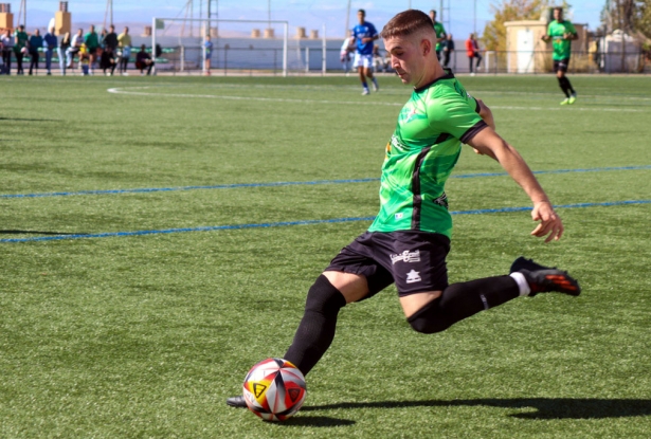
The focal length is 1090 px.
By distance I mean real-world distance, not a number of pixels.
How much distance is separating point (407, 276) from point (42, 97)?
21.5m

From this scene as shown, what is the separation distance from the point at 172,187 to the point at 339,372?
18.4ft

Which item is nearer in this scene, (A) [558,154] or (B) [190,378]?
(B) [190,378]

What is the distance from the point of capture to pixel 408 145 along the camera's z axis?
13.4ft

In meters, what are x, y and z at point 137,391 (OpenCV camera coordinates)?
(-0.69, 0.63, 4.02)

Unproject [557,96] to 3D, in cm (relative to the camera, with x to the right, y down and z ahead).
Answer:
(580, -307, 2739)

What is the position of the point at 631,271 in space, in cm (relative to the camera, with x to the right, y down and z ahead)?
(175, 30, 627)

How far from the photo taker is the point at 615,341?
4.79m

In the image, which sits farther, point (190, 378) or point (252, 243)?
point (252, 243)

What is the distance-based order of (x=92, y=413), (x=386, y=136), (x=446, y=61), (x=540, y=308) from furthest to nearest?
(x=446, y=61) → (x=386, y=136) → (x=540, y=308) → (x=92, y=413)

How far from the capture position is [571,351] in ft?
15.1

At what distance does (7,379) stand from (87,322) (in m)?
0.87

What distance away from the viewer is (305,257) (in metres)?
6.61

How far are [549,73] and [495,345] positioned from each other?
193 feet

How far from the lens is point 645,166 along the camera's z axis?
1158 centimetres

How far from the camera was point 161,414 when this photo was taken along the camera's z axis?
12.5ft

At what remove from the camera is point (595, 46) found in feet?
222

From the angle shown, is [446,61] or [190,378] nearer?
[190,378]

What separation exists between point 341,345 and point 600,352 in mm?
1094

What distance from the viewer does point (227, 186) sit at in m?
9.80

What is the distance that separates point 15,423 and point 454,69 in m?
66.2

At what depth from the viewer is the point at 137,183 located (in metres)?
9.91

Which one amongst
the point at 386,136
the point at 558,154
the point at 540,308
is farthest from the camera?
the point at 386,136
